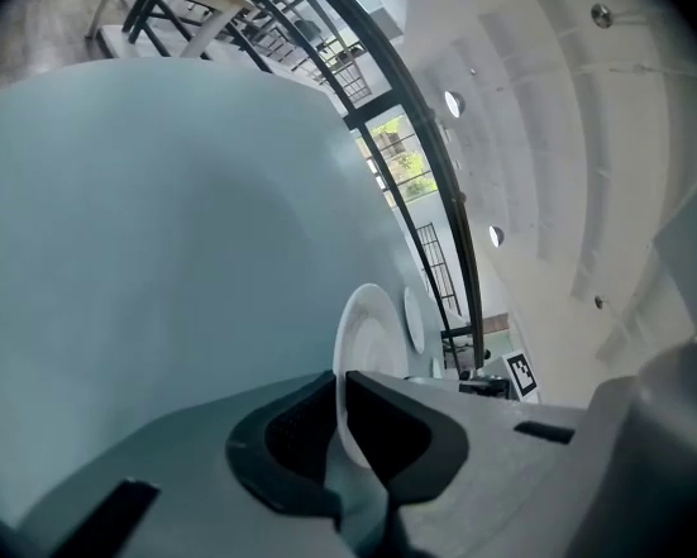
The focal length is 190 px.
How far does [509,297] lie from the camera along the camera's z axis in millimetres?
4210

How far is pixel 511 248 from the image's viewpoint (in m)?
4.881

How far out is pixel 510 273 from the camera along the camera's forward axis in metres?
4.542

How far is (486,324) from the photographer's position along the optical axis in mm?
5035

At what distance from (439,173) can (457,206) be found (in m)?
0.152

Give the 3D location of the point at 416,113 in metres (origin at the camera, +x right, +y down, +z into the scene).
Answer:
(0.240, -0.564, 0.521)

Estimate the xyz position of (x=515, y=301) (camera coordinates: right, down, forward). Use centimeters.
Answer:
(422.0, 56.6, 402.3)

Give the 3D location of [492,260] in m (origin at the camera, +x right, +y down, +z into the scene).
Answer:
(4.482, -0.589, 5.237)

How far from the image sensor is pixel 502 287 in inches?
178.01

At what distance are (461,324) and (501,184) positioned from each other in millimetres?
4327

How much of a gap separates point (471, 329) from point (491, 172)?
5959 millimetres

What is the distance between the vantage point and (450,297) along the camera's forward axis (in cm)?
523.0

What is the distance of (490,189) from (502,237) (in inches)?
92.28

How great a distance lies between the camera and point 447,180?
638 millimetres

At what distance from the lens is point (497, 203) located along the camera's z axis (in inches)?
199.32

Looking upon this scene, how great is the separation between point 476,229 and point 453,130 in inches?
138.13

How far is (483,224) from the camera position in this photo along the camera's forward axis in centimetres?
617.7
